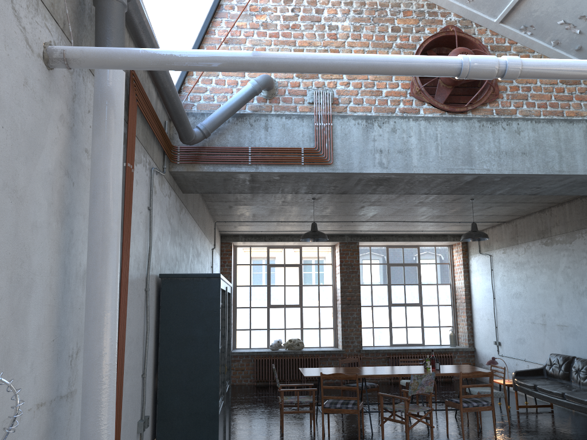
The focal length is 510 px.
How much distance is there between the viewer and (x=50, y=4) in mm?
2300

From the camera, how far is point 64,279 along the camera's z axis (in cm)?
247

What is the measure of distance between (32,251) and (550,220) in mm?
10185

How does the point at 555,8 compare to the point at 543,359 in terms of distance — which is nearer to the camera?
the point at 555,8

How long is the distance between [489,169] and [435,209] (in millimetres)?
4700

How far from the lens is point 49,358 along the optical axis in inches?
90.3

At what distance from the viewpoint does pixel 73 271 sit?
259cm

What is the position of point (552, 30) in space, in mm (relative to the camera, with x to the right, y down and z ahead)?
(2918, -2137, 5718)

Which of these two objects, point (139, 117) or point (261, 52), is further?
point (139, 117)

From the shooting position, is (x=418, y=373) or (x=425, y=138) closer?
(x=425, y=138)

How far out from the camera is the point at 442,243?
1453cm

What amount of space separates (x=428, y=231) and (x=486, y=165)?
7.96m

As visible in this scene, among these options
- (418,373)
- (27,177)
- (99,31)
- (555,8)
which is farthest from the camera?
(418,373)

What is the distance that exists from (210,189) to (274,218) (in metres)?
4.96

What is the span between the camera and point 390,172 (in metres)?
5.61

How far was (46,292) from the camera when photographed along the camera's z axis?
2260 mm

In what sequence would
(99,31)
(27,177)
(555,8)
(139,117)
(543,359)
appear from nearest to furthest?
1. (27,177)
2. (99,31)
3. (139,117)
4. (555,8)
5. (543,359)

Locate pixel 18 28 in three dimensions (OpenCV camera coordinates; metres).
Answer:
(-1.08, -0.75, 1.99)

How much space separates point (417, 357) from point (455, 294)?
2.38 metres

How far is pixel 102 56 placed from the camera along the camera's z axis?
2.26m

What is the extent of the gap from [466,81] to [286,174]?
8.19 ft

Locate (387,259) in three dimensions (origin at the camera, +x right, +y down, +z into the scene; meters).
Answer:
(2.73, 1.14, 14.73)

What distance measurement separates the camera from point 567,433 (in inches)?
309
